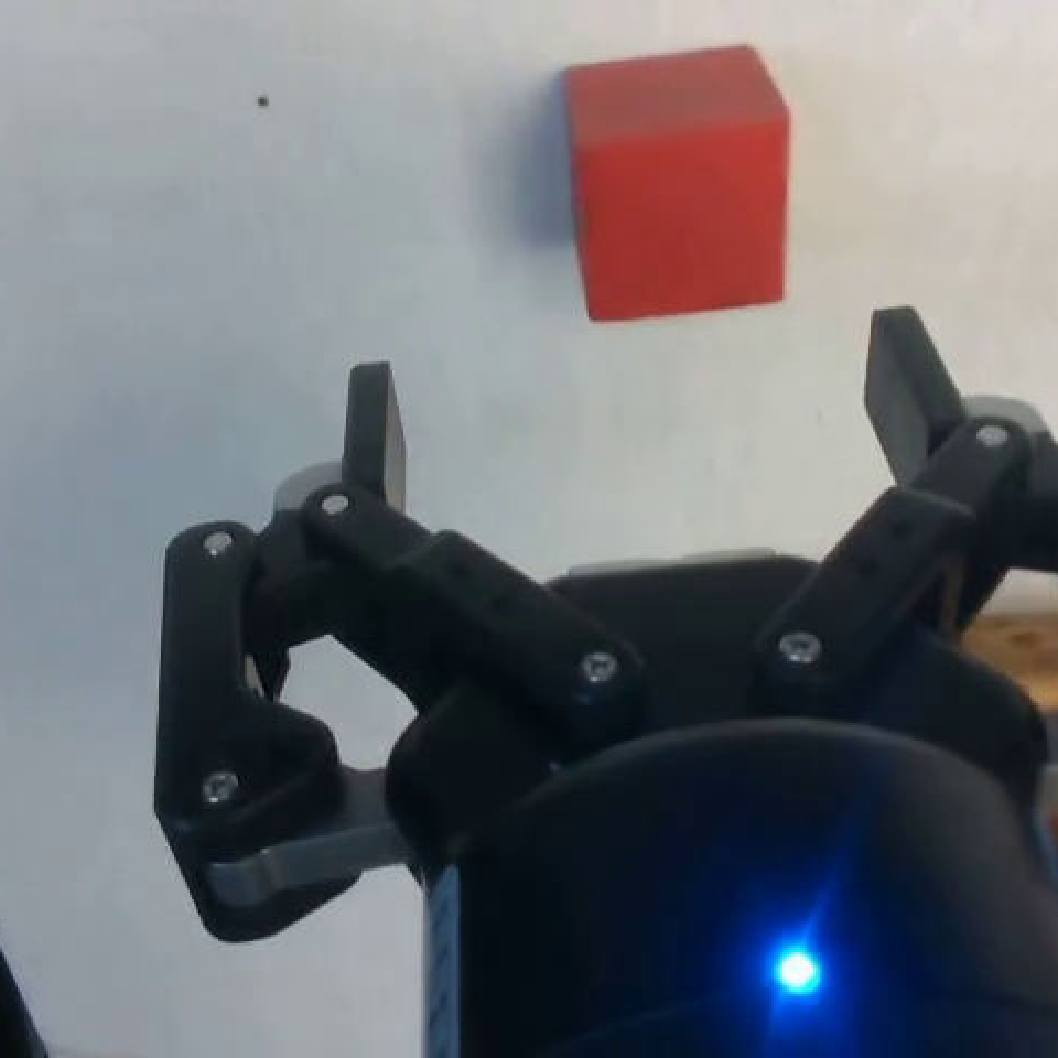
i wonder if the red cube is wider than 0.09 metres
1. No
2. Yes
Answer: 1
